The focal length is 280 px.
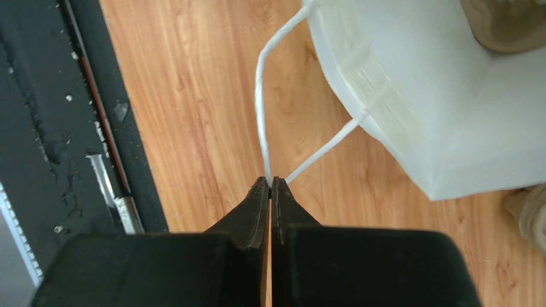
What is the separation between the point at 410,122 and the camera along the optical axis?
0.658 ft

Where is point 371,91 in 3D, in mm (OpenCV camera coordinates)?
(69, -41, 187)

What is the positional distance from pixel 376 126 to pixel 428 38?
0.144m

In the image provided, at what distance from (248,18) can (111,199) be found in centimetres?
25.4

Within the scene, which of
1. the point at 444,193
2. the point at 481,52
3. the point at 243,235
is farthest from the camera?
the point at 481,52

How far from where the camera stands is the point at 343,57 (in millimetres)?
177

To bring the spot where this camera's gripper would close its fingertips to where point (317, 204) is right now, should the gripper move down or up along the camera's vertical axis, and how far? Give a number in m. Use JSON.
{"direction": "down", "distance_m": 0.047}

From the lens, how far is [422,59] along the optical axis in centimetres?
24.3

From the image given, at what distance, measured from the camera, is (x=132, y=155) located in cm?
31.5

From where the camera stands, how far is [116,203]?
1.035 ft

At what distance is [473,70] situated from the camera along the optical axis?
0.262 meters

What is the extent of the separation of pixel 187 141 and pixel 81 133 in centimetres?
11.3

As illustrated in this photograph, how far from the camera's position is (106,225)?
31.9 cm

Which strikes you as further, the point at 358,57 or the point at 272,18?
the point at 272,18

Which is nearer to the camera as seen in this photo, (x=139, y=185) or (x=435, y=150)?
(x=435, y=150)

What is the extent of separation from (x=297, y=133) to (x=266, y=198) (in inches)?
8.53

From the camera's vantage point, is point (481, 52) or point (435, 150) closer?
point (435, 150)

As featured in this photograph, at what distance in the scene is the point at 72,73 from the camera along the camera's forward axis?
286 millimetres

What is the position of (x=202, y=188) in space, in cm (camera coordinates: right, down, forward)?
(-7.8, 4.3, 32.3)

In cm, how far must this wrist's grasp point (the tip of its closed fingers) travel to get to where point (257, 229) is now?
7.0

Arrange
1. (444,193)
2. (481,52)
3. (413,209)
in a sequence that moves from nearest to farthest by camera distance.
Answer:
(444,193) → (481,52) → (413,209)

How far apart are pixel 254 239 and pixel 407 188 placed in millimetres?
328

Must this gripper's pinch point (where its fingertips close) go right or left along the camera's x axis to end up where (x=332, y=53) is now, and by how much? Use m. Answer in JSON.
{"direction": "right", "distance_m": 0.040}

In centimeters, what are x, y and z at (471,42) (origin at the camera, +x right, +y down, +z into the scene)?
(20.6, -11.2, 27.7)

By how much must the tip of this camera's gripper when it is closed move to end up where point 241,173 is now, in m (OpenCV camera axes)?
(-0.032, 0.008, 0.174)

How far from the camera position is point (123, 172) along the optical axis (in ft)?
1.041

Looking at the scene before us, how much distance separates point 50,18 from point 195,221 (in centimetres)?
26.1
